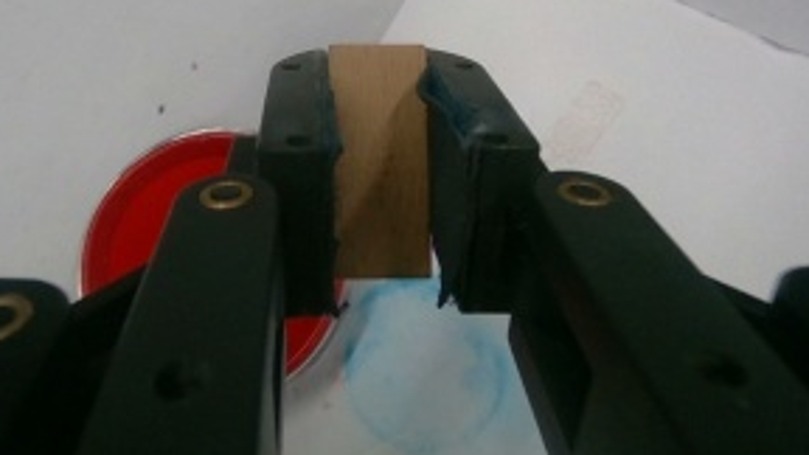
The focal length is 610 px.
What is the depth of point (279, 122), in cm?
8.8
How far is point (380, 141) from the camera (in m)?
0.103
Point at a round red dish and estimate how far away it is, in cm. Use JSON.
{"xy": [189, 158], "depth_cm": 18.2}
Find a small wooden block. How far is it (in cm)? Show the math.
Pixel: (383, 234)
Edges: (377, 45), (381, 275)
Span in pixels = √((381 − 377)² + (275 − 45)²) = 230 px
Real span ≈ 3.9 cm
Distance from the camera = focal length × real span / span in pixels = 610 × 3.9 / 230 = 10.3 cm
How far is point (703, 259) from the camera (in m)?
0.175
